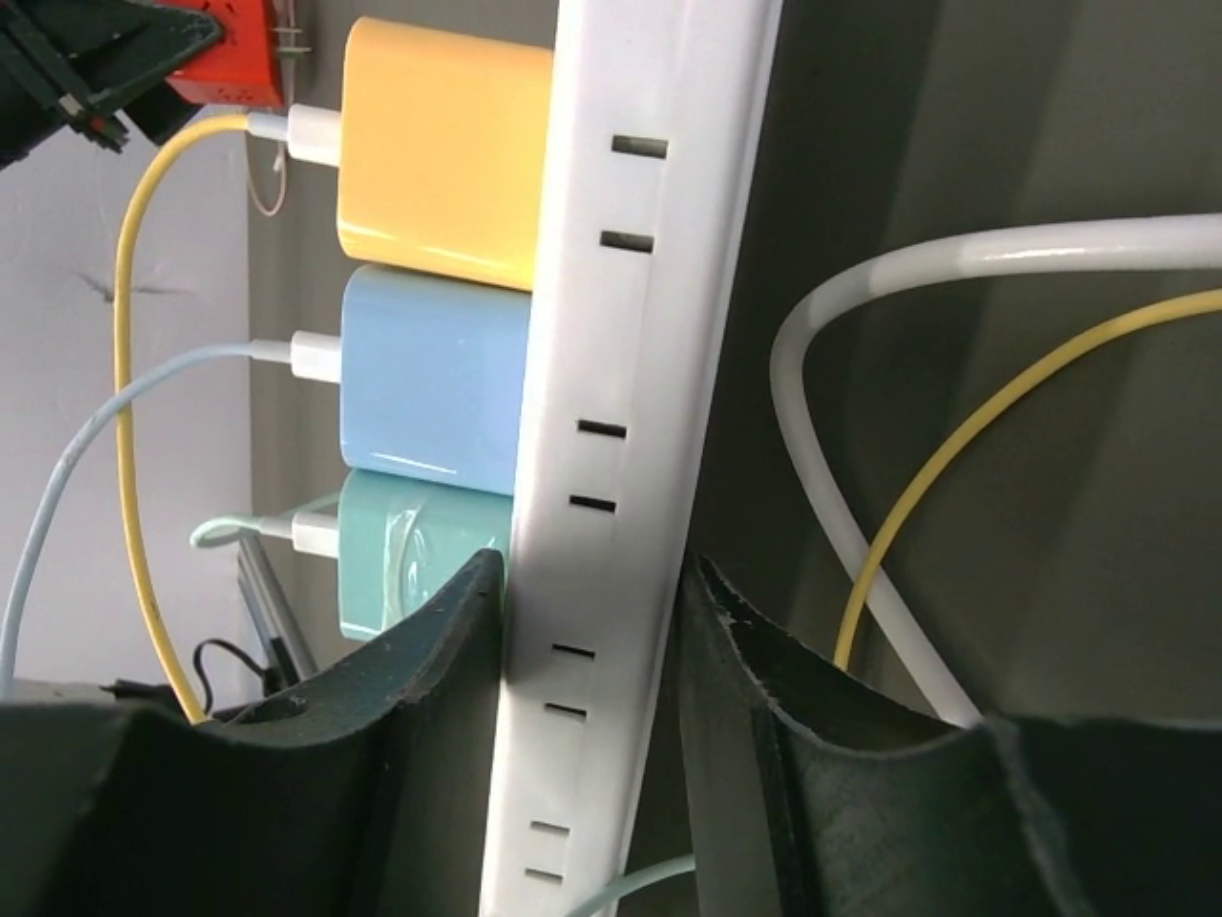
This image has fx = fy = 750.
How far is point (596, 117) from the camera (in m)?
0.107
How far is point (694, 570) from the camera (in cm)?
12.6
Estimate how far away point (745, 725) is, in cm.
7.2
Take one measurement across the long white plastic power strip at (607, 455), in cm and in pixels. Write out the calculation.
Physical size ≈ 3.0 cm
Edge pixels: (520, 447), (698, 465)
Size in the image = √((698 − 520)² + (465 − 447)²) = 179 px
